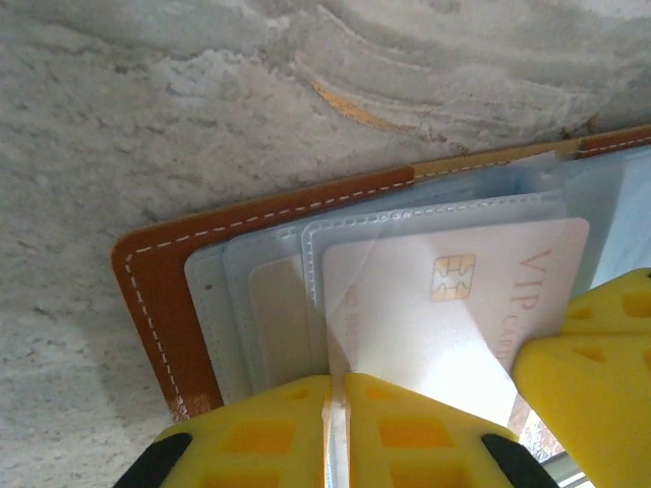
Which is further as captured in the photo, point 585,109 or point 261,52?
point 585,109

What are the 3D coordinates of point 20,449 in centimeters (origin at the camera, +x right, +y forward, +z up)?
(-6.4, 8.1, -4.2)

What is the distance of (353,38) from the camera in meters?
0.067

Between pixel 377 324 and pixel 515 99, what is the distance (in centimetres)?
5.7

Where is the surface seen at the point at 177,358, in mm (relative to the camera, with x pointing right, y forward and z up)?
(-31, 79, -23)

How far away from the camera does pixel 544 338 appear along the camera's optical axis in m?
0.094

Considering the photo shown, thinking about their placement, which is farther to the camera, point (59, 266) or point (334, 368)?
point (334, 368)

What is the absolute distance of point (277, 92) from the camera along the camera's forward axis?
66mm

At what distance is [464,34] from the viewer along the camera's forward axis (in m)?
0.074

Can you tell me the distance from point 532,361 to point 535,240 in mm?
31

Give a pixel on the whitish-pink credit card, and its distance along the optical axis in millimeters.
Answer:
(457, 315), 87 millimeters

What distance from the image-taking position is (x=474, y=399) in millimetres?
103

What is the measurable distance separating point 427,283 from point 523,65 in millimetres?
49

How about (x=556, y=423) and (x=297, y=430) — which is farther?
(x=556, y=423)

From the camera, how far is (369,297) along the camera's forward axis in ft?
0.268

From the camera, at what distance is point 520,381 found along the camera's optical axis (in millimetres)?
97

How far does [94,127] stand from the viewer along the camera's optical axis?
0.194 ft

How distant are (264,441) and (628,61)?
11.3 cm
